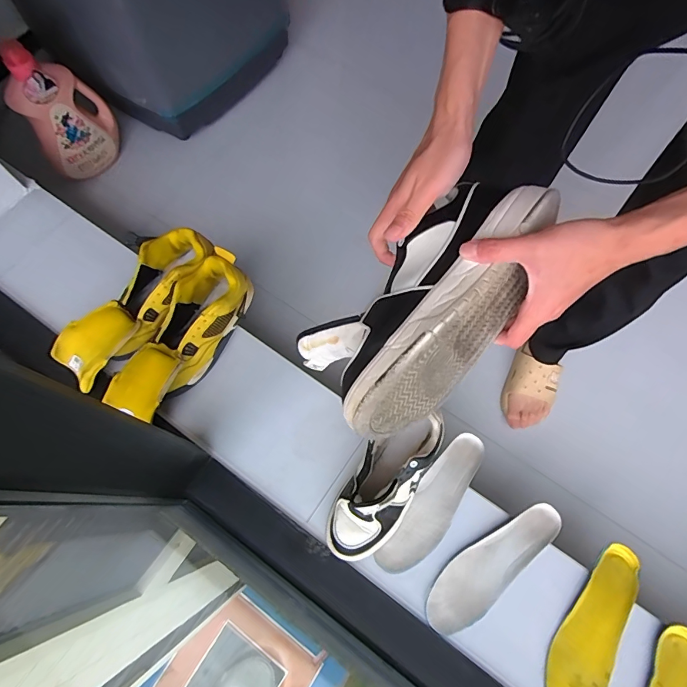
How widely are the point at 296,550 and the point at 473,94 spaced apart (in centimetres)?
66.4

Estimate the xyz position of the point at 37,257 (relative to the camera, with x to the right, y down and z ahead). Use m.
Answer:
(-0.653, -0.184, 0.901)

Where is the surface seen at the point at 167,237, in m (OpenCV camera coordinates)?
(-0.329, -0.197, 0.787)

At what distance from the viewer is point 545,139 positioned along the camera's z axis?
1.749ft

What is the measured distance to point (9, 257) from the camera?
0.88 metres

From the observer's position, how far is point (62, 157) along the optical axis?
1041 mm

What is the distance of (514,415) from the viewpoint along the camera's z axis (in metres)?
0.93

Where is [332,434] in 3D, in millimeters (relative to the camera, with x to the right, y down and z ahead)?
(-21, 165, 759)

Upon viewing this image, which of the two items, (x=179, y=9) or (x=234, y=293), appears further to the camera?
(x=179, y=9)

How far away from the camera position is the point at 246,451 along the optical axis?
0.74m

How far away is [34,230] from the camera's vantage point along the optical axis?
89.2cm

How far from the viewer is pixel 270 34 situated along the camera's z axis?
1264mm

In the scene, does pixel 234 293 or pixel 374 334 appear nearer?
pixel 374 334

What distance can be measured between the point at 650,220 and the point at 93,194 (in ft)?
4.07

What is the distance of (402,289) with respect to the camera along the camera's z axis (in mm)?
380

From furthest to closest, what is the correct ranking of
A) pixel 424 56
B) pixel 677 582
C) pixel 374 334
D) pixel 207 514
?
1. pixel 424 56
2. pixel 677 582
3. pixel 207 514
4. pixel 374 334

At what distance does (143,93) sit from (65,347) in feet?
2.23

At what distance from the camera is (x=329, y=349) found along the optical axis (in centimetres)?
43.6

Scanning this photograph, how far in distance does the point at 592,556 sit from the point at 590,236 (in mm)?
1185

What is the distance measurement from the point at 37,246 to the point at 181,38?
60.4 centimetres

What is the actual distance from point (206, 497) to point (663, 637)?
2.471 ft

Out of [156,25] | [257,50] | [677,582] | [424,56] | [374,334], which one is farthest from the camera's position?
[424,56]

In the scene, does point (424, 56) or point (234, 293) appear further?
point (424, 56)
